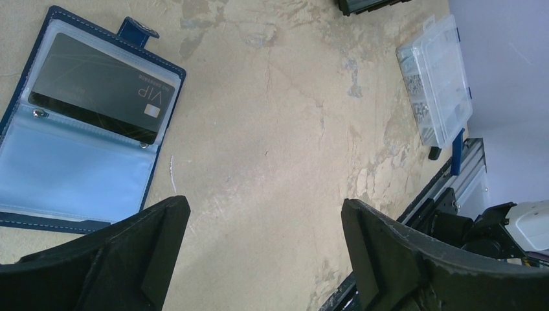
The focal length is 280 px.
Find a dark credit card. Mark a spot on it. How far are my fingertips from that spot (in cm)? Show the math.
Where the fingertips would meet: pixel (263, 203), depth: about 14.8 cm
Dark credit card: pixel (88, 87), depth: about 20.4 cm
Ahead = object depth - fingertip depth = 20.4 - 14.8 = 5.6 cm
Right of the fingertips: about -13.4 cm
Down from the fingertips: about -7.7 cm
Total distance = sqrt(ahead^2 + right^2 + down^2) = sqrt(5.6^2 + (-13.4)^2 + (-7.7)^2) = 16.4 cm
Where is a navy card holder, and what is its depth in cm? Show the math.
Position in the image: (85, 123)
Edges: (50, 230), (113, 33)
Size in the image = sqrt((113 - 50)^2 + (230 - 33)^2) = 207 px
Physical size: about 15.7 cm
Distance from the camera = focal length * physical size / size in the image = 280 * 15.7 / 207 = 21.2 cm
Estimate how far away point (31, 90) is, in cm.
18.8
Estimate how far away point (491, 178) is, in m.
0.724
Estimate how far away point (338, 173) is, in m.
0.398
